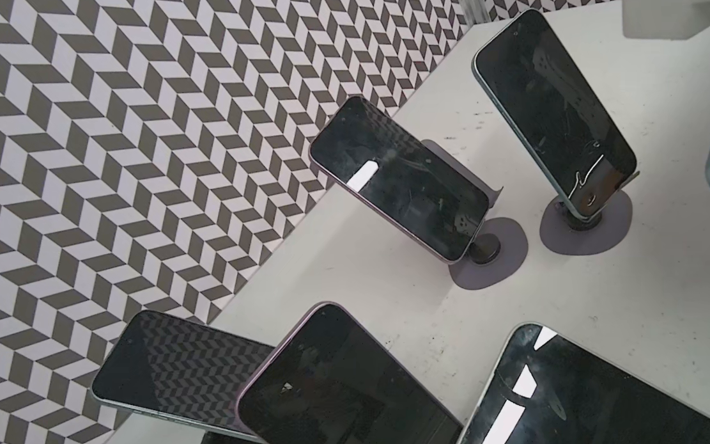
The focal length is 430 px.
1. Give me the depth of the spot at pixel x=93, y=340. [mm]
570mm
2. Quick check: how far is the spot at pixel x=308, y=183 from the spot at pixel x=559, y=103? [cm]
45.3cm
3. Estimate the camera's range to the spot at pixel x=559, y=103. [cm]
31.5cm
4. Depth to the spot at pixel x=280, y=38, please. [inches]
25.6in
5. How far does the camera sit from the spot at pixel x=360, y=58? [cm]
73.1cm
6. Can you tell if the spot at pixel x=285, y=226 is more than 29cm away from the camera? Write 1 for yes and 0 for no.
1
